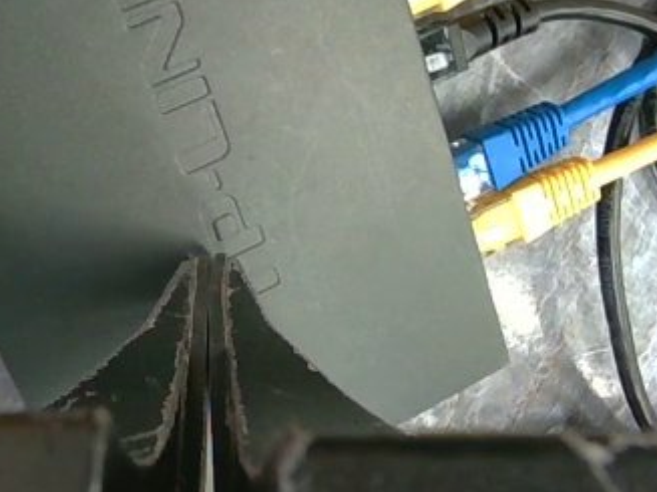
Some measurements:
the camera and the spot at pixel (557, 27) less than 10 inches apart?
Yes.
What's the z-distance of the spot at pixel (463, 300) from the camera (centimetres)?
18 centimetres.
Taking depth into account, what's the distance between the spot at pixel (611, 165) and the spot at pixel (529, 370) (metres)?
0.06 metres.
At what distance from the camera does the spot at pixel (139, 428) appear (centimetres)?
8 centimetres.
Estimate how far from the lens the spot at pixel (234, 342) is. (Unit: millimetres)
105 millimetres.
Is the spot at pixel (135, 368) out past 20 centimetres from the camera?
No.
